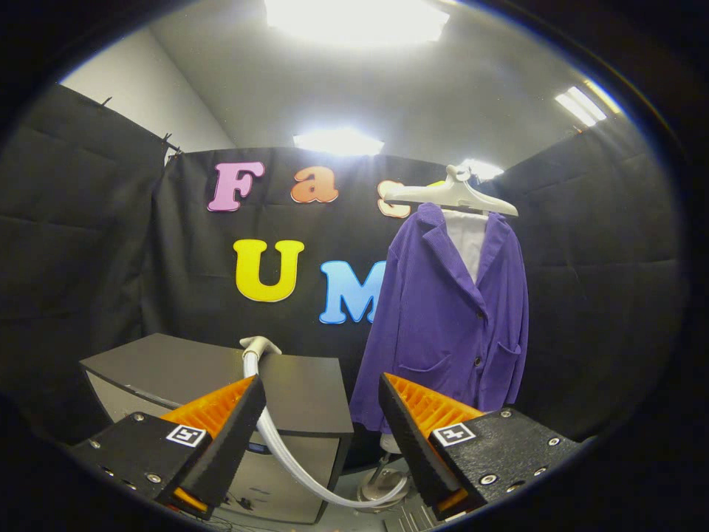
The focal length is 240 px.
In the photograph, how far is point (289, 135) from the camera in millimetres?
2444

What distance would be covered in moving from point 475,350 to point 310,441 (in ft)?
1.293

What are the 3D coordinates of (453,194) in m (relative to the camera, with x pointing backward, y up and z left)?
(-0.557, 0.207, -0.257)

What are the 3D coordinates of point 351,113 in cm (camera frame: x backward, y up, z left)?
(-206.9, 183.7, -4.1)

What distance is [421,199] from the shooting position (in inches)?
21.82

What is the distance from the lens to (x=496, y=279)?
0.493 meters

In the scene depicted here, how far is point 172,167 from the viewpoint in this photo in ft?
2.963

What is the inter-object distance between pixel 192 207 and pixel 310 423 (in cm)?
111.4

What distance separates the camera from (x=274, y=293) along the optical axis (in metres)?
0.983

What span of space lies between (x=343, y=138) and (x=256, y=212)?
2.227 meters

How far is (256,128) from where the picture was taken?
2.181 metres

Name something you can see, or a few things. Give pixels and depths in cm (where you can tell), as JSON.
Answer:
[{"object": "white shirt", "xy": [468, 239], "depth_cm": 52.6}, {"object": "dark cabinet", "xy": [292, 391], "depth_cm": 35.2}, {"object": "white hanger", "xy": [455, 194]}, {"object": "pale steamer hose", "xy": [287, 459]}, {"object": "purple jacket", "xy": [444, 318], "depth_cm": 48.0}]

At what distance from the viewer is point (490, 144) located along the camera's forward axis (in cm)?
230.3

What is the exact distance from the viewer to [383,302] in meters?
0.513

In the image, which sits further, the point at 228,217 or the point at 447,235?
the point at 228,217

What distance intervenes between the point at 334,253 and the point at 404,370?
71.4 cm

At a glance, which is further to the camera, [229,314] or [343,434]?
[229,314]

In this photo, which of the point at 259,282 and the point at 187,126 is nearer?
the point at 259,282
